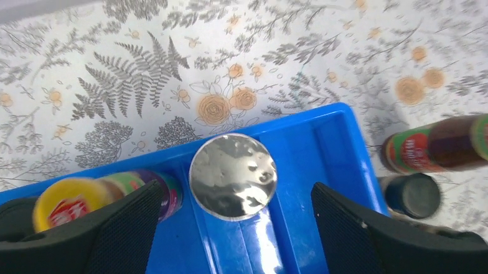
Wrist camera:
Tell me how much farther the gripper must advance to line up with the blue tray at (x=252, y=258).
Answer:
0.025 m in the pointing direction.
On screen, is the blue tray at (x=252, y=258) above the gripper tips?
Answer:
No.
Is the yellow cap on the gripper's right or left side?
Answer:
The answer is left.
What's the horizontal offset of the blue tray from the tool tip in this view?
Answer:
Should be 0.015 m right.
